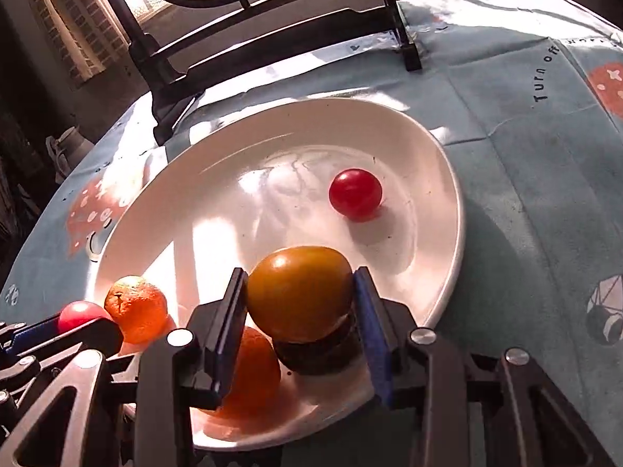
Toward which side of the image, left or right, must the mandarin move to be horizontally centred?
right
To get to the small red cherry tomato at pixel (355,193) in this view, which way must the plate at pixel (255,177) slide, left or right?
right
To place the plate at pixel (255,177) at the mandarin, would a person move it down or up in the picture?
down
